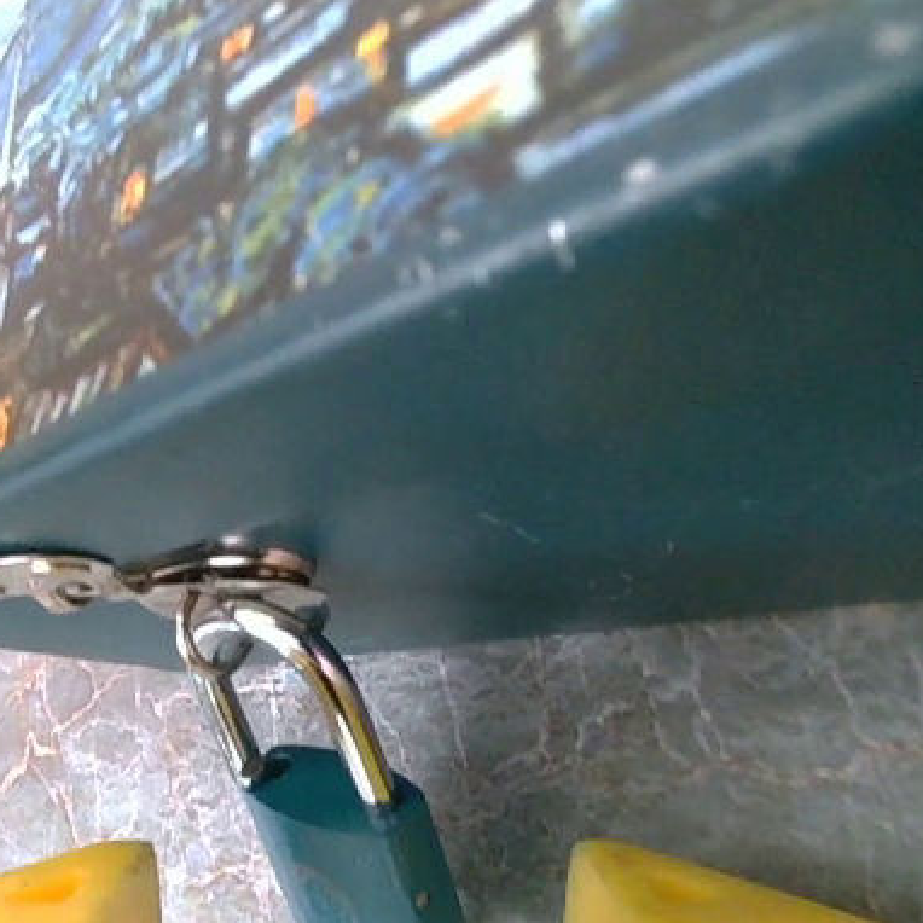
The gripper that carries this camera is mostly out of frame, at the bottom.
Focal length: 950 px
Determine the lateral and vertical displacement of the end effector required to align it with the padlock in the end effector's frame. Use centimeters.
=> left: 0.2cm / up: 0.3cm
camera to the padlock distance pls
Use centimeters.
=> 9.5cm
